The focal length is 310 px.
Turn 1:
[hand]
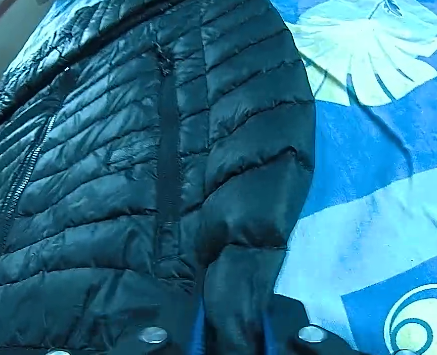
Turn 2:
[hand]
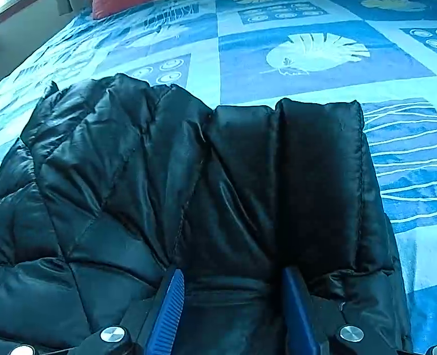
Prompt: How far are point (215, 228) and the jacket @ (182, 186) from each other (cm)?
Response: 2.2cm.

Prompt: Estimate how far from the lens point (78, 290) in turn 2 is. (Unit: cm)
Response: 10.5cm.

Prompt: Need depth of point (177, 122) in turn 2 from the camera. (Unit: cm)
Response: 13.4cm.

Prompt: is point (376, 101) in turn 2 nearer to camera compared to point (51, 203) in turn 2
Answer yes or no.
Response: No.

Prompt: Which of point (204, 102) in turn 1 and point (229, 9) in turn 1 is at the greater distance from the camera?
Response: Point (229, 9) in turn 1.

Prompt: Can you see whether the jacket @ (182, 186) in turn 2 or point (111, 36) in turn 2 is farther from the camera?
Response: Point (111, 36) in turn 2.

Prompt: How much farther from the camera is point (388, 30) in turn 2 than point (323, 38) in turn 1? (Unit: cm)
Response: 20.1cm.

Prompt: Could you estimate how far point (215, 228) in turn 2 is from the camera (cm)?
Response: 11.8cm.

